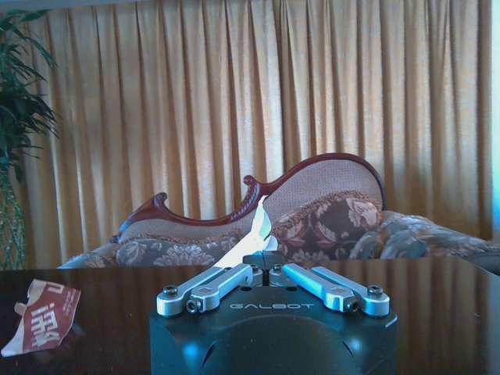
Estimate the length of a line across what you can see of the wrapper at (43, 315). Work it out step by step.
Actual size ≈ 10.3 cm
Endpoints: (31, 352), (54, 283)
Size in the image = √((54 − 31)² + (352 − 283)²) = 73 px
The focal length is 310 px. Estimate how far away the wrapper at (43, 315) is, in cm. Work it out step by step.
Depth = focal length × actual size ÷ size in the image = 310 × 10.3 ÷ 73 = 43.7 cm
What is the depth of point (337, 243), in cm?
154.6
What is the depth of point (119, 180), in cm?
249.6
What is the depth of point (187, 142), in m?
2.426
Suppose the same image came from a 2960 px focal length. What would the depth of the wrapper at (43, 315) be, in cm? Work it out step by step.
Depth = focal length × actual size ÷ size in the image = 2960 × 10.3 ÷ 73 = 417.6 cm
